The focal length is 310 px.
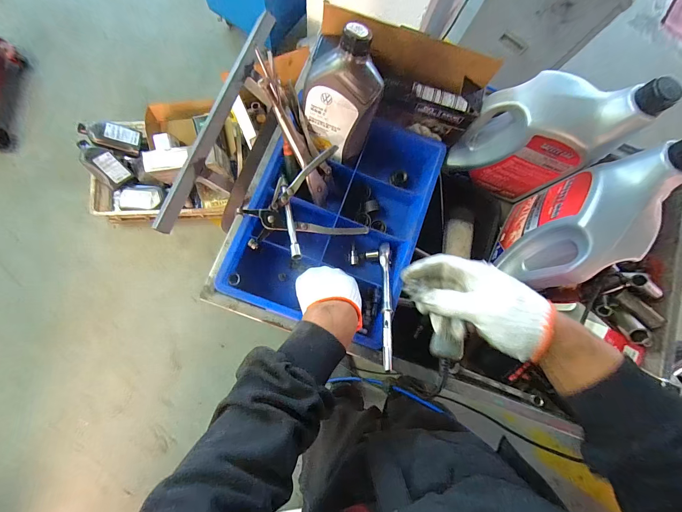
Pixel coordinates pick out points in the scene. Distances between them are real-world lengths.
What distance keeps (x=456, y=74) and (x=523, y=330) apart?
431 millimetres

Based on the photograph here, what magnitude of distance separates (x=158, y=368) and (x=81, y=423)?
378 mm

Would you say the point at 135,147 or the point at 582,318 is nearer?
the point at 582,318

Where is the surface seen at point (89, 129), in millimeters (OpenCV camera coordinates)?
(-1082, -544, 1321)

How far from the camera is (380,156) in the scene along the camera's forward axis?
590mm

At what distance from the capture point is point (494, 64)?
1.614 ft

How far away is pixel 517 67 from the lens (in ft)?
3.457

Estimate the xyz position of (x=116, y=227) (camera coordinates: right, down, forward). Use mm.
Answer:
(-1032, -129, 1416)

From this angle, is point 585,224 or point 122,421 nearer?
point 585,224

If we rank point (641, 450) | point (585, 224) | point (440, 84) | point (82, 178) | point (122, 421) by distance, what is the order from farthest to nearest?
1. point (82, 178)
2. point (122, 421)
3. point (440, 84)
4. point (585, 224)
5. point (641, 450)

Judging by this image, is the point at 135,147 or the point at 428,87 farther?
the point at 135,147

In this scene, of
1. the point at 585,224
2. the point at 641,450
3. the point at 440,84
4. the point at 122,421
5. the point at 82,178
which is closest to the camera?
the point at 641,450

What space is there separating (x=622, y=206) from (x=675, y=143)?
0.092m

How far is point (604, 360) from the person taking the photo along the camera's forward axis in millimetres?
291

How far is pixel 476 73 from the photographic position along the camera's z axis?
1.659ft

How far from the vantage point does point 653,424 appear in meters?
0.274

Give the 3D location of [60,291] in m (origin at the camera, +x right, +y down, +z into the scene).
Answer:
(-1.282, 0.160, 1.403)

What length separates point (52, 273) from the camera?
1.413 meters

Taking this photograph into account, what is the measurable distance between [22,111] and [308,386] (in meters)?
2.140

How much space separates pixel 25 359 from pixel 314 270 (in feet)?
5.514

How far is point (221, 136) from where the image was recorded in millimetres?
1421

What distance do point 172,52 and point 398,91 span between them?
1634 mm

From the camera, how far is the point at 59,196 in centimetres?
145.1
